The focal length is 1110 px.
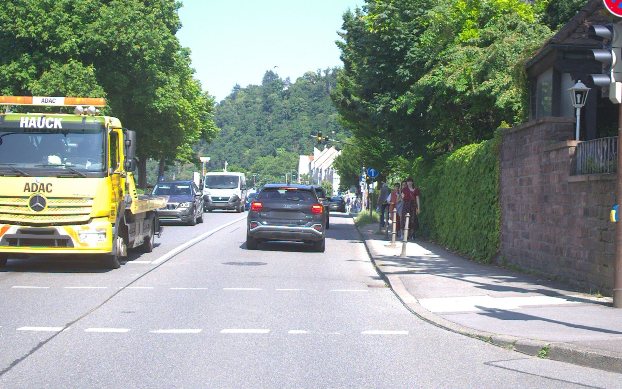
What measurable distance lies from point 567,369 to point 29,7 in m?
54.1

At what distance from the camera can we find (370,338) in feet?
34.5

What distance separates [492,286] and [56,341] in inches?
284

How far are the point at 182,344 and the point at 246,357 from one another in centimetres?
109

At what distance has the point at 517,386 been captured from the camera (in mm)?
8033

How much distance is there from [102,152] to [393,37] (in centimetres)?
1173

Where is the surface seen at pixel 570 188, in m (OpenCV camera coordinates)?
(3.76, -0.03, 15.92)

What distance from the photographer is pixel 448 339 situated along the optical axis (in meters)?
10.5

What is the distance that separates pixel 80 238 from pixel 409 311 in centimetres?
690

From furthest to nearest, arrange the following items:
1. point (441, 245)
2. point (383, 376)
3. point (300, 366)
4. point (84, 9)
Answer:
point (84, 9) > point (441, 245) > point (300, 366) > point (383, 376)

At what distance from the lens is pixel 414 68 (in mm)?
28714

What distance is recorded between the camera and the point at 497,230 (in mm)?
20775

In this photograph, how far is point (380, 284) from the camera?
16899 millimetres

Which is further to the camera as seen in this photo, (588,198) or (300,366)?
(588,198)

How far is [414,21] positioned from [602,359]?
21438 mm

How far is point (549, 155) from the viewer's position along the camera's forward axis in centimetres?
1737

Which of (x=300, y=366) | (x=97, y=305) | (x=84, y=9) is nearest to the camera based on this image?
(x=300, y=366)

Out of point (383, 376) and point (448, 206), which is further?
point (448, 206)

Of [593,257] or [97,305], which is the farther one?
[593,257]

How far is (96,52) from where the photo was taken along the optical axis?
62.8 m

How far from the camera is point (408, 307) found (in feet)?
44.1

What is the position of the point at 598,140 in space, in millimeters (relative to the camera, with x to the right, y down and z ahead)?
(4484, -776, 17175)

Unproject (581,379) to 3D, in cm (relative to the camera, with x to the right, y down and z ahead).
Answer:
(205, 141, 836)
